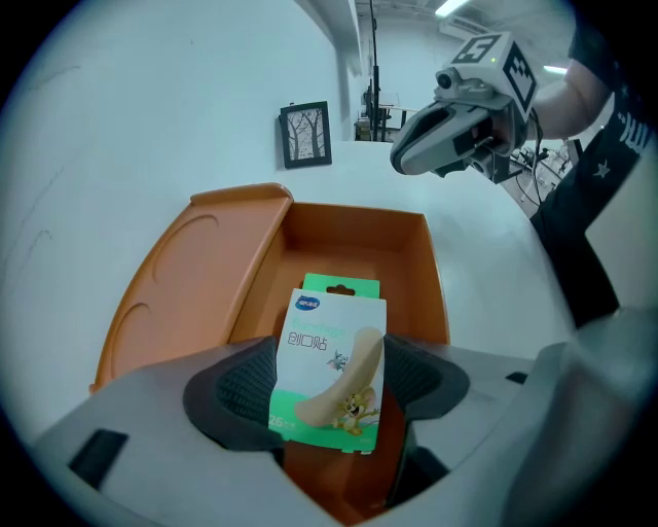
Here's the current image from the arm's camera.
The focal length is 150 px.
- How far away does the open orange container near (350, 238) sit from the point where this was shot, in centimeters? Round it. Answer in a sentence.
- Measured from the camera, the open orange container near (350, 238) is 17 cm away.
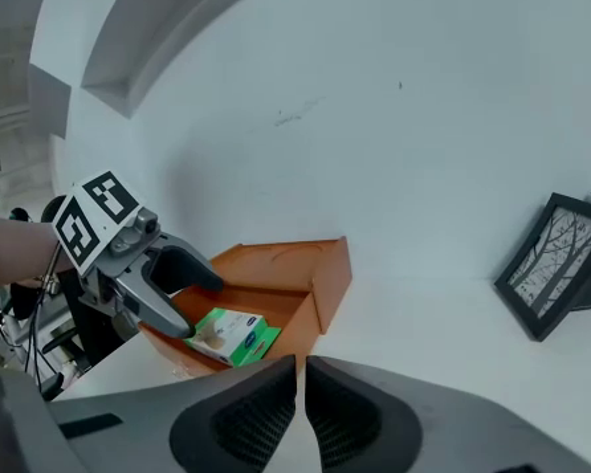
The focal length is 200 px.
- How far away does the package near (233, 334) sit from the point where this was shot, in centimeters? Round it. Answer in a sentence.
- Measured from the camera, the package near (233, 334) is 24 cm away.
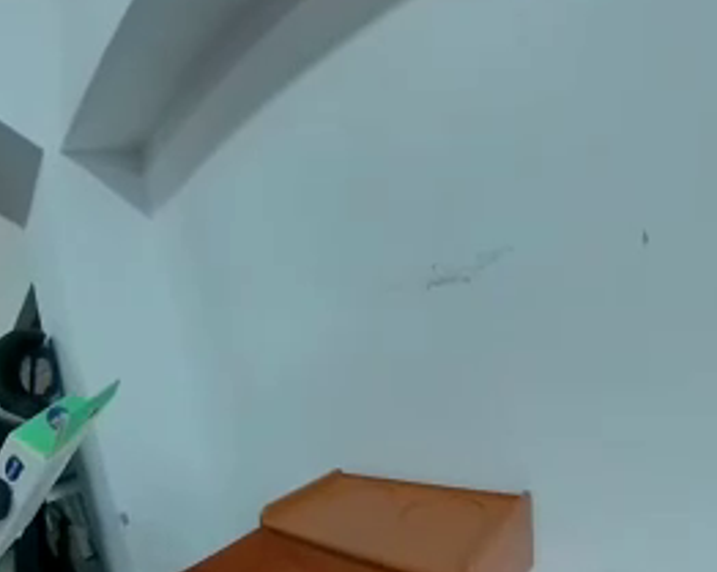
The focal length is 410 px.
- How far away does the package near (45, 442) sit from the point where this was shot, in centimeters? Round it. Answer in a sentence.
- Measured from the camera, the package near (45, 442) is 14 cm away.
